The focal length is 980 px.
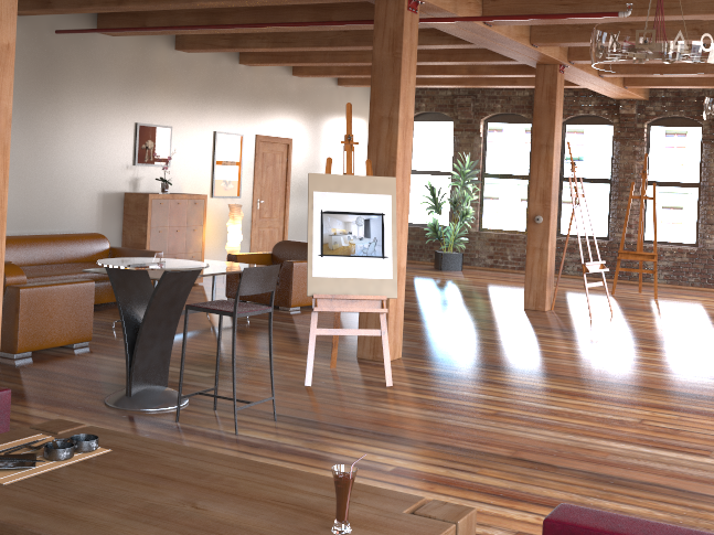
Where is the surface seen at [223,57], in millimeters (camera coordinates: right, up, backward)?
(-1917, 3004, -13854)

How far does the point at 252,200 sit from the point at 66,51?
14.0 feet

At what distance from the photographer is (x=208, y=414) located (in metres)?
6.32

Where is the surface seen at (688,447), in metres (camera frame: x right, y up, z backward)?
(2.03, -1.10, -6.08)

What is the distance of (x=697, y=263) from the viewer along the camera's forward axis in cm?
1593

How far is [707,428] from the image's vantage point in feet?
21.6

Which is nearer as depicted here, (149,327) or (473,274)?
(149,327)

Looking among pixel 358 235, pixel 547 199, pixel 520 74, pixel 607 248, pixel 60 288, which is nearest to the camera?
pixel 358 235

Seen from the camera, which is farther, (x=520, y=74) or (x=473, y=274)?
(x=473, y=274)

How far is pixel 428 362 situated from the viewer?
8455mm

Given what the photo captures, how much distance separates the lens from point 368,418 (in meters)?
6.41

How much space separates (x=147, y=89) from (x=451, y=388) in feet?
22.7

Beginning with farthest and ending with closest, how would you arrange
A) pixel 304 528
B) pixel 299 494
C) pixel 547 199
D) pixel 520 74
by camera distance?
1. pixel 520 74
2. pixel 547 199
3. pixel 299 494
4. pixel 304 528

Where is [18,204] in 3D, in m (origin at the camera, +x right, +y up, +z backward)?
(-3.75, 0.70, -10.87)

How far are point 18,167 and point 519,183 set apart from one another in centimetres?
942

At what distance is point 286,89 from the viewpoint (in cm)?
1538

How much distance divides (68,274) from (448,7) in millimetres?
4781

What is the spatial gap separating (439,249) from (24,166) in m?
8.94

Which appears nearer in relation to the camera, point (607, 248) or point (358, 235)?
point (358, 235)

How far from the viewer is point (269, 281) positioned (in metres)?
6.08

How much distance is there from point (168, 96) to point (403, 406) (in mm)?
7453

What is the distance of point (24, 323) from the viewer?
774cm

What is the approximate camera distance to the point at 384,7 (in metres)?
8.16
